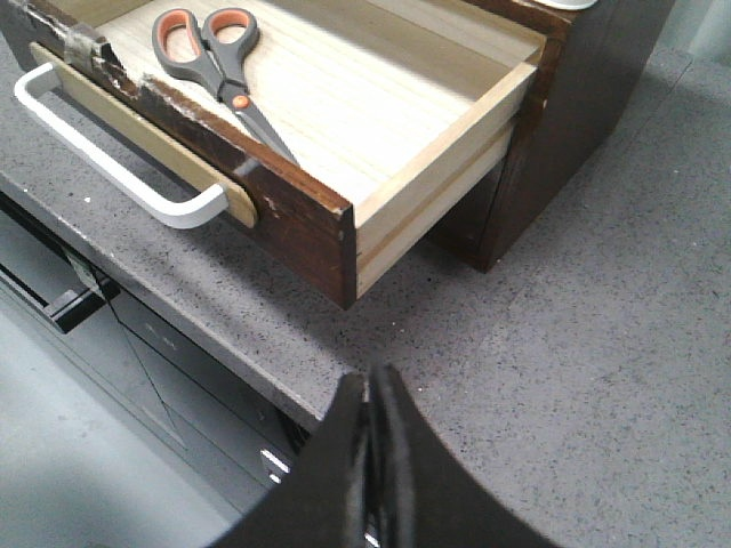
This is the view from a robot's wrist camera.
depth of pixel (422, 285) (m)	0.435
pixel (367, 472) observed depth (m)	0.085
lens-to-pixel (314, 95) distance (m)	0.386
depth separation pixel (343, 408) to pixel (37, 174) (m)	0.402
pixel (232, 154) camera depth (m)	0.268
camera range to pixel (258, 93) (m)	0.386
